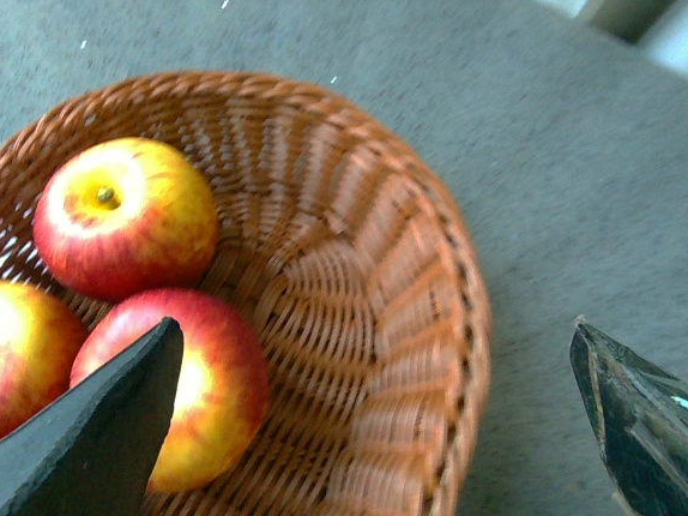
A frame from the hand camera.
Planning a pinch grasp: is the apple seen at <126, 216> narrower than the 8 inches finger gap? Return a boolean.
Answer:
true
What's the distance from my viewpoint to the apple seen at <126, 216>? Give it in inches.
Answer:
8.0
